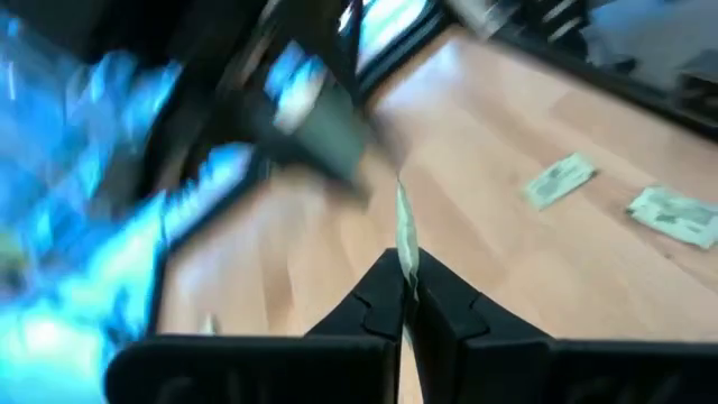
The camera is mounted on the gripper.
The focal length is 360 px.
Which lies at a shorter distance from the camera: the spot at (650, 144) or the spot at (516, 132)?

The spot at (650, 144).

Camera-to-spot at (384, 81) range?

0.665 metres.

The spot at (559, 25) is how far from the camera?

0.523 metres.

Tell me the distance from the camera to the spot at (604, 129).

0.353 metres.

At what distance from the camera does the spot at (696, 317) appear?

0.238 metres.

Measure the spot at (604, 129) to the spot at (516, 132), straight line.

0.088 metres.

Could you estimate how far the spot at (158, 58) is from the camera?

0.141 metres.

